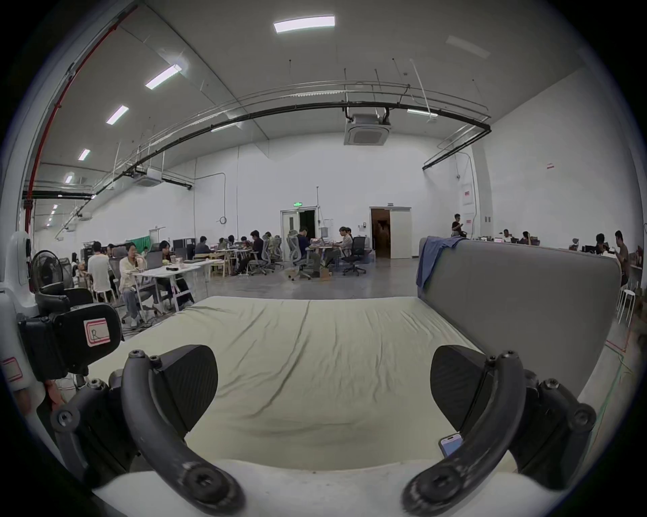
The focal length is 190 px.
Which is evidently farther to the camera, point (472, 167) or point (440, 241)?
point (472, 167)

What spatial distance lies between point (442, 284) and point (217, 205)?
8936mm

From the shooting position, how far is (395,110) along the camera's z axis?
16.017 ft

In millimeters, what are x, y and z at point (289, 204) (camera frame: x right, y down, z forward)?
(-1337, -2184, 7395)

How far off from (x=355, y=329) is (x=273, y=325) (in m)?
0.506

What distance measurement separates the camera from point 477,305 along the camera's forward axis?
0.710 metres

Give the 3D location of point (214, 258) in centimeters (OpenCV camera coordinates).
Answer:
(-332.7, -1.1, 525.9)

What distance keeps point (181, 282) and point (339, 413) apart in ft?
7.193

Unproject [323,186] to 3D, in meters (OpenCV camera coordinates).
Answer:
(-0.002, -2.849, 7.231)

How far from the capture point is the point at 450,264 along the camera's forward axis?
985mm

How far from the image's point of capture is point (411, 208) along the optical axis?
705.0cm

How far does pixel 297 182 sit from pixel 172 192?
270.98 inches

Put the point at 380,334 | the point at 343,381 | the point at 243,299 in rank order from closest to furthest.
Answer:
the point at 343,381
the point at 380,334
the point at 243,299

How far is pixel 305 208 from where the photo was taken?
734.4 cm

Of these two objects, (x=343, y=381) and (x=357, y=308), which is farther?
(x=357, y=308)

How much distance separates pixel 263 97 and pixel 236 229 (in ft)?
17.634

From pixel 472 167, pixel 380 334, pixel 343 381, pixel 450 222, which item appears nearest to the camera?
pixel 343 381

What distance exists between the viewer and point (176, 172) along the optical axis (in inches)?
293.88

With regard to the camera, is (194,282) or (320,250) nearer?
(194,282)

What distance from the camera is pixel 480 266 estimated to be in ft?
2.315

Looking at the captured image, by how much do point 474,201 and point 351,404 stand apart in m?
8.301

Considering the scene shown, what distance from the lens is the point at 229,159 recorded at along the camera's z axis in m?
7.290

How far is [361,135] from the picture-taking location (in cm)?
374.8
